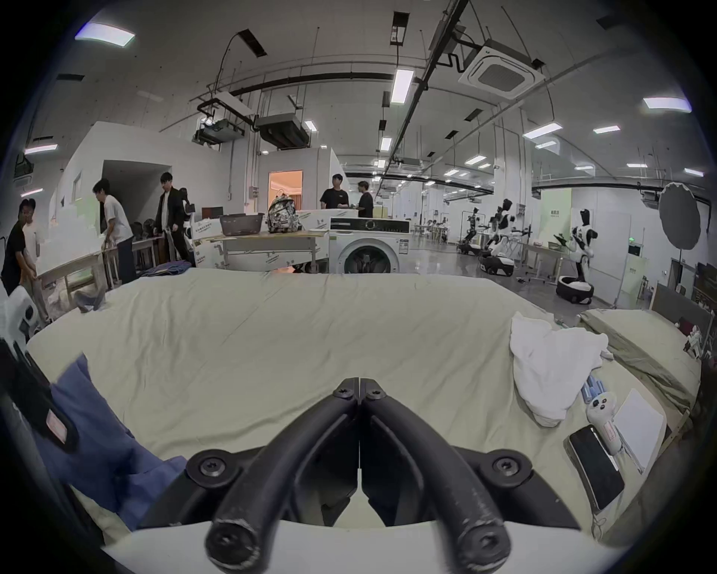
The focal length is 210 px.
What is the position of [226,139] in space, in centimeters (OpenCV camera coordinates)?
(-378.2, -423.0, 433.6)

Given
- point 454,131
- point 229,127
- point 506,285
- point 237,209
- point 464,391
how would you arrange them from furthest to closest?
1. point 454,131
2. point 237,209
3. point 229,127
4. point 506,285
5. point 464,391

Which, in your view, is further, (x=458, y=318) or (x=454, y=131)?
(x=454, y=131)

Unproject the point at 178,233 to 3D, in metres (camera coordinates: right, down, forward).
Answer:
(-3.156, -0.939, 2.775)

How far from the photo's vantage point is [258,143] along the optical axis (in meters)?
5.141

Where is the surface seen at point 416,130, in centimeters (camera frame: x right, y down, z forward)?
(216.2, -586.0, 636.6)

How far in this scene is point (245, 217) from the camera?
1.342m

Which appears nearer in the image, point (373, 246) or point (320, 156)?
point (373, 246)

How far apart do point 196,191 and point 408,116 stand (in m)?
5.718

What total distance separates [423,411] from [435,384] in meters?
0.067

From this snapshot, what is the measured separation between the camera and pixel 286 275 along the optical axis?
0.949 metres

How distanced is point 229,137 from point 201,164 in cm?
113.0

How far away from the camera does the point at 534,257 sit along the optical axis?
421.8 centimetres

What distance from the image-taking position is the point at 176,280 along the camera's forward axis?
2.556 feet

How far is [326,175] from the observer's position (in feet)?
18.717

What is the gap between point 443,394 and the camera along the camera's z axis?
1.019ft

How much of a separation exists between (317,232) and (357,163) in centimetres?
716.9

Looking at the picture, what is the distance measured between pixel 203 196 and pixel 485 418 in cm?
644.7

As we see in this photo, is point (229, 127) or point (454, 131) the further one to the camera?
point (454, 131)

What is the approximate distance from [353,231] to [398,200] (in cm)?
649.7

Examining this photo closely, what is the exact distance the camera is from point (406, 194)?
702.0 cm

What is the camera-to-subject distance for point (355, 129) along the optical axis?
20.880ft

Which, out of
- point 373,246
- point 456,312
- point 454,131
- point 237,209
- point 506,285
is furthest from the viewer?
point 454,131
